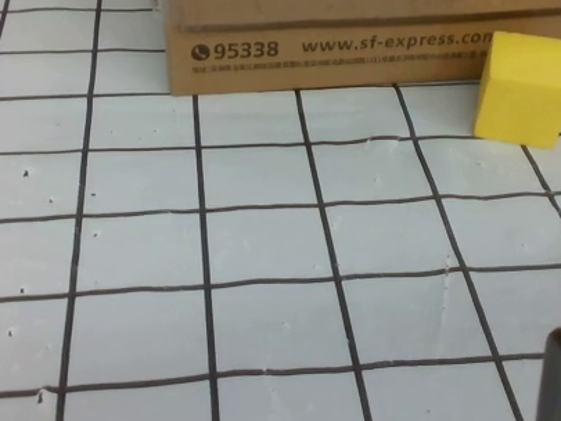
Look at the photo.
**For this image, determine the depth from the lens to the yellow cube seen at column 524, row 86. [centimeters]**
Somewhere near 35.2 cm.

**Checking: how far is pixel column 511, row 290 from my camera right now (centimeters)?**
About 31.1 cm.

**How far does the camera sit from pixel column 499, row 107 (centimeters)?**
Depth: 36.2 cm.

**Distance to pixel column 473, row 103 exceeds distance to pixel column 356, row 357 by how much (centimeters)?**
Pixel column 473, row 103 sits 10.8 cm further back.

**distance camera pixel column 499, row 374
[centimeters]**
28.3 cm, roughly.

